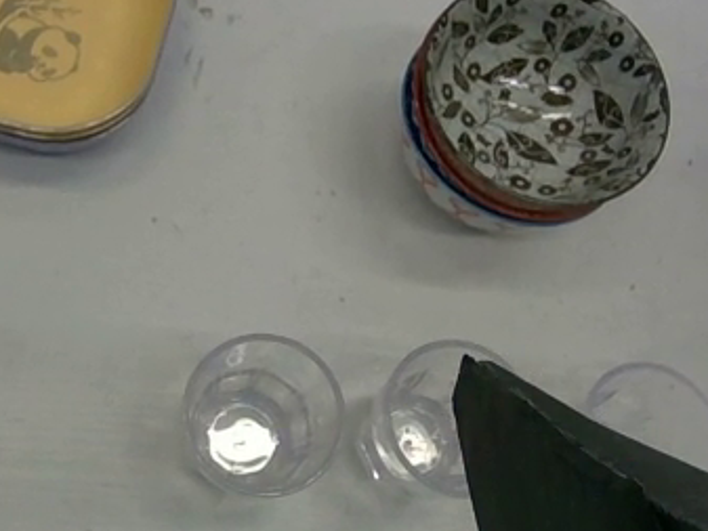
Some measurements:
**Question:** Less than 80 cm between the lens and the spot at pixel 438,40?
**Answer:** Yes

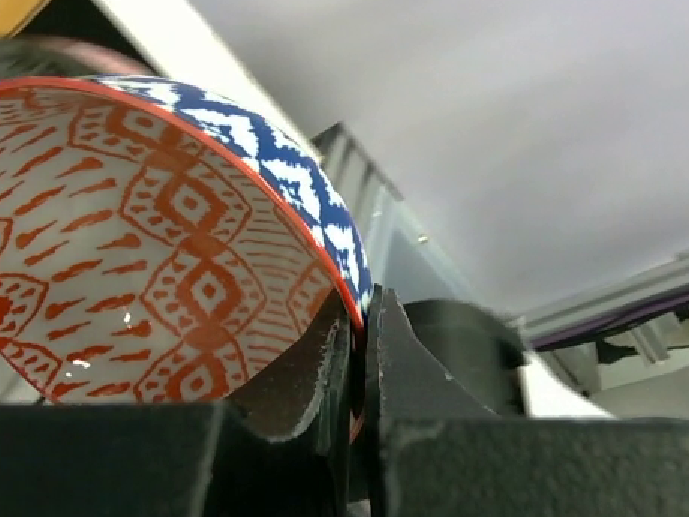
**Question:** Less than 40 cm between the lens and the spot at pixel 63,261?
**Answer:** Yes

